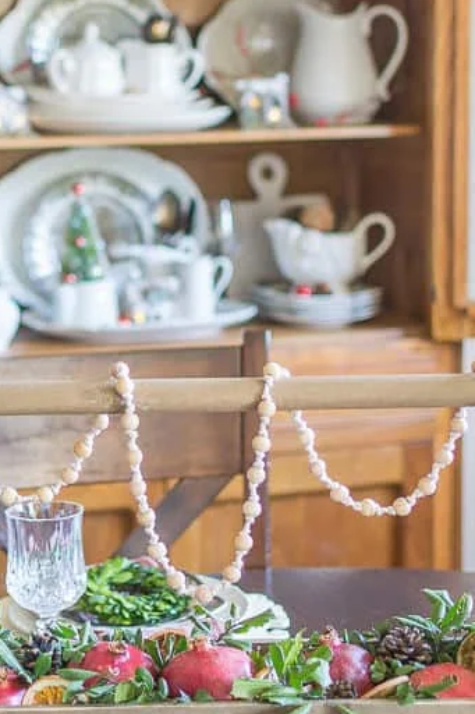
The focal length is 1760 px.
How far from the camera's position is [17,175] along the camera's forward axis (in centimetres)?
306

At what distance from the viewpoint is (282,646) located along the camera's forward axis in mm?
1303

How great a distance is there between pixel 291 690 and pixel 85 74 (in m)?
1.84

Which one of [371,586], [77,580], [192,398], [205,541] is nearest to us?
[192,398]

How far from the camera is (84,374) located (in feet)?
6.75

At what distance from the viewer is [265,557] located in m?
2.02

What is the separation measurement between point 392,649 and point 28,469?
30.9 inches

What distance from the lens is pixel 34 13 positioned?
3024 millimetres

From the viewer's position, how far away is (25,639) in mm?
1363

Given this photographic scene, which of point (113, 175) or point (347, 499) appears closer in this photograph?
point (347, 499)

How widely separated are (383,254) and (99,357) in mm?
1155

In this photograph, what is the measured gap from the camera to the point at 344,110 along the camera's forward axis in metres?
3.06

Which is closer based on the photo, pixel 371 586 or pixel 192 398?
pixel 192 398

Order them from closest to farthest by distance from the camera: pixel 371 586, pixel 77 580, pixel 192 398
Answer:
pixel 192 398
pixel 77 580
pixel 371 586

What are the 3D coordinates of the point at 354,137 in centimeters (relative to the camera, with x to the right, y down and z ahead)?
(20, -38, 307)

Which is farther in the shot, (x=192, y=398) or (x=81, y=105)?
(x=81, y=105)

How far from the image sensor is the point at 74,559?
150 cm

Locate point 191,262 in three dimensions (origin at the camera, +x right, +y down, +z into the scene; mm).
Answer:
(-78, -159, 2976)

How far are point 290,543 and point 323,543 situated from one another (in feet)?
0.20

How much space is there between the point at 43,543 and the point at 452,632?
1.15ft

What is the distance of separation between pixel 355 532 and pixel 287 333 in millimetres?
350

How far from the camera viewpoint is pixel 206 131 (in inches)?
118

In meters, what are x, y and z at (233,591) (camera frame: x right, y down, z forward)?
(0.00, 0.23, 1.73)
